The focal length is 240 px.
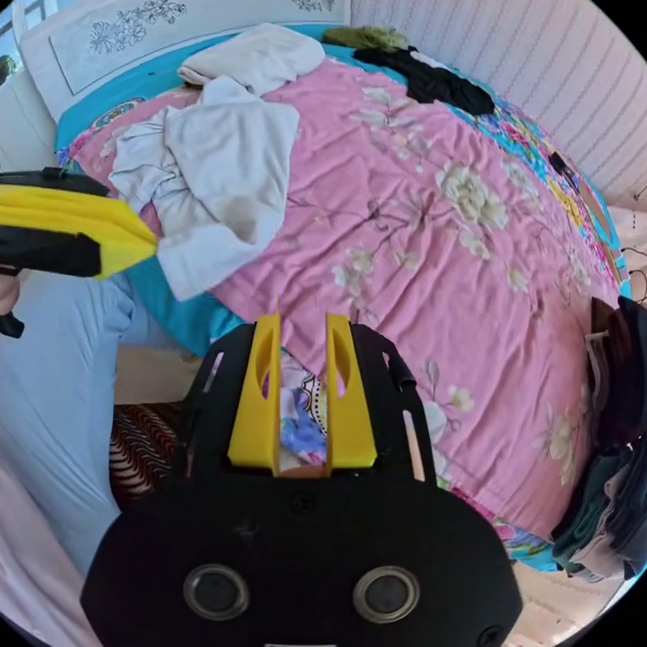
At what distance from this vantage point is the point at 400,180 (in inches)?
16.12

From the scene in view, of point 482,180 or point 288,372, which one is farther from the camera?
point 482,180

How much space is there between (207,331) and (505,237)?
1.962 feet

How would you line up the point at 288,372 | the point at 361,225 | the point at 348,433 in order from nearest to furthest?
the point at 348,433 → the point at 288,372 → the point at 361,225

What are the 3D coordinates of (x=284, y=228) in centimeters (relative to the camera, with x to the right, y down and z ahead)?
(-5.6, -13.9, 33.1)

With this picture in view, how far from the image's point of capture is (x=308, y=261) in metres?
0.321

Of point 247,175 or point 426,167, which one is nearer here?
point 247,175

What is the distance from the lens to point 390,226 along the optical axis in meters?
0.367

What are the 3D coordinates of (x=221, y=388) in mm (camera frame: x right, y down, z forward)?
(-35, 23, 76)

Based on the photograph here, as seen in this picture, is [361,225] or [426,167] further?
[426,167]

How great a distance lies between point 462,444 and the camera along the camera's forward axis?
11.38 inches

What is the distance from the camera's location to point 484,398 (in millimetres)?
308

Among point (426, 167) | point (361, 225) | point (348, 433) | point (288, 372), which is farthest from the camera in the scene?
point (426, 167)

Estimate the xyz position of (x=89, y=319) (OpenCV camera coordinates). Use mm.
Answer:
(-380, -4, 273)

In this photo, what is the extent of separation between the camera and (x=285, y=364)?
11.25 inches

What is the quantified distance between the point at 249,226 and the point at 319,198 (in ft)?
0.432

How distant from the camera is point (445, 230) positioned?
382 millimetres

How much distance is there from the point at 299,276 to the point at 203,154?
28.7 cm

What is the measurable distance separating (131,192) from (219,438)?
1.507ft

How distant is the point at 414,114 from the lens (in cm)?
49.8

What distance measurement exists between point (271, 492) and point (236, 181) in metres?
0.397

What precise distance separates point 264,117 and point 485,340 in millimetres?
536

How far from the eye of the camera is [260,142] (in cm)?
33.7
